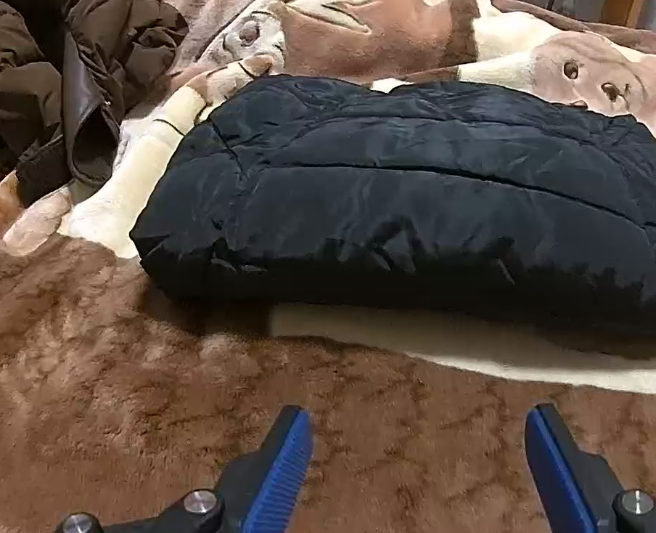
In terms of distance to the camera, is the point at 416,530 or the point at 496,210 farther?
the point at 496,210

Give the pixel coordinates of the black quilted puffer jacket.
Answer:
(429,203)

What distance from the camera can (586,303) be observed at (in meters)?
0.28

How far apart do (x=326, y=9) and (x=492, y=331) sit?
1.840 feet

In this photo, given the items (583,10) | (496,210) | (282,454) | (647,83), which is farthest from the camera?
(583,10)

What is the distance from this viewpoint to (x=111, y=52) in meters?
0.49

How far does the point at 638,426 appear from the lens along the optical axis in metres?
0.26

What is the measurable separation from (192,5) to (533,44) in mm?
598

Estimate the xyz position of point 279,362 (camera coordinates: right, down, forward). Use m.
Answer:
(-0.037, 0.069, 0.322)

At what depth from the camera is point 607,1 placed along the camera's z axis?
7.226 feet

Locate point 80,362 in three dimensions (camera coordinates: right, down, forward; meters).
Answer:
(-0.203, 0.071, 0.314)

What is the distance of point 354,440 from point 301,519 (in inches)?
2.57

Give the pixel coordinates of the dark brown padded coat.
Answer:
(37, 51)

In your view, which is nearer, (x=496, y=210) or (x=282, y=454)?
(x=282, y=454)

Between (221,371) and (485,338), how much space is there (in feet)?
0.67

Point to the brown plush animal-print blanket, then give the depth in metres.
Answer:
(349, 494), 0.240 metres

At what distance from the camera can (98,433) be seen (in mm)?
265

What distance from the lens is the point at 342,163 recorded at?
1.070ft

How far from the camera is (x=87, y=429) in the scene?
0.27 meters

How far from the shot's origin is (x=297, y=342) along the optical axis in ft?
1.11
